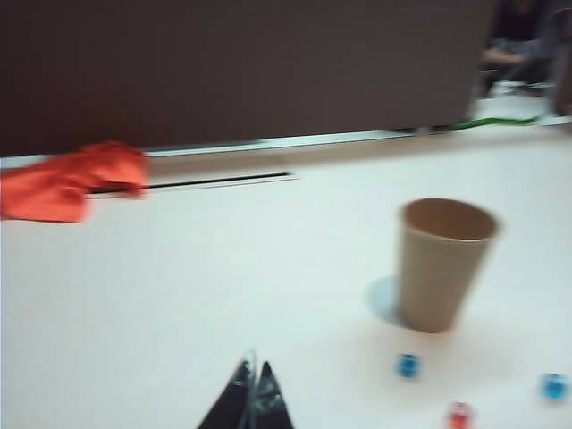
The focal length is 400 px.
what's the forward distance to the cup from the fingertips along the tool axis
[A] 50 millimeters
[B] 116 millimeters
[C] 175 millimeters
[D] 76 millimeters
C
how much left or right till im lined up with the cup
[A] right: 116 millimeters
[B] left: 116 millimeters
A
